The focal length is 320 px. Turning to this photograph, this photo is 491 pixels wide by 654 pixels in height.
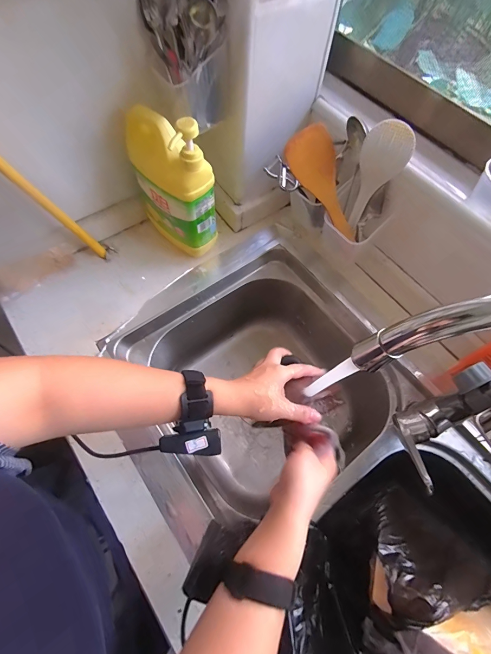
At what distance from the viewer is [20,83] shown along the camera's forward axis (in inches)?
18.53

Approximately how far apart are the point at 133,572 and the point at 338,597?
25.4cm

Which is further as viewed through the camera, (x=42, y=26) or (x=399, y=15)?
(x=399, y=15)

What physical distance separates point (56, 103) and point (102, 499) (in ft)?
2.105

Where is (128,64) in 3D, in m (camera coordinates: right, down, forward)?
(-0.189, -0.425, 0.513)

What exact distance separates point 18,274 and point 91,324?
14.9 cm

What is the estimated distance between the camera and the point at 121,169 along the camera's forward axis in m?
0.766

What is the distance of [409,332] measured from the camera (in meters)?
0.237

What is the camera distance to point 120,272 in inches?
23.50

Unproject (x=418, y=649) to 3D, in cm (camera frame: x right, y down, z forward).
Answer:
(16.7, 31.4, 30.7)

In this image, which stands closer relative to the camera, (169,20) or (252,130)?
(169,20)

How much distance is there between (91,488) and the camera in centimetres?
44.1

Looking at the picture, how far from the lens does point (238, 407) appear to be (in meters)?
0.360

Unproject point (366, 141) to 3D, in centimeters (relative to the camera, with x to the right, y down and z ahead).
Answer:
(17.4, -26.8, 45.7)

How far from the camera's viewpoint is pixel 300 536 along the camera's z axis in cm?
32.2

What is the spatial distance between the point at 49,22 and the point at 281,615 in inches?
27.35

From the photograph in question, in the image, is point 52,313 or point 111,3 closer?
point 111,3

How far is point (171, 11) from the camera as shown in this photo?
0.414 m

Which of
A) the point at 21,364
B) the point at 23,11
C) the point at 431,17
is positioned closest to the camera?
the point at 21,364

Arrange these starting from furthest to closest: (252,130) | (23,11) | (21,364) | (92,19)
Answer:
(252,130)
(92,19)
(23,11)
(21,364)

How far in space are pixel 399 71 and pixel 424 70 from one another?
0.365 feet

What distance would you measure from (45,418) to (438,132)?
2.483 feet

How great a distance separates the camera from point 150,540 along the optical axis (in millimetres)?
416
